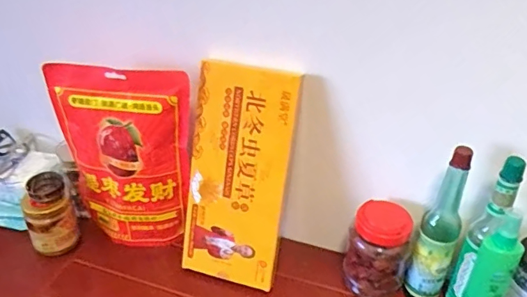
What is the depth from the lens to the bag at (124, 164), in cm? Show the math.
Opposite edges: (117, 69), (117, 242)
Physical span across the view ≈ 24.8 cm
Span in the image = 242 - 69 = 173 px
Focal length ≈ 480 px
Distance from the camera = focal length * physical span / span in the image = 480 * 24.8 / 173 = 68.8 cm
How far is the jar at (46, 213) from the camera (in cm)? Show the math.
Opposite edges: (38, 173), (60, 255)
Physical span across the view ≈ 12.5 cm
Span in the image = sqrt((60 - 38)^2 + (255 - 173)^2) = 85 px
Distance from the camera = focal length * physical span / span in the image = 480 * 12.5 / 85 = 70.6 cm
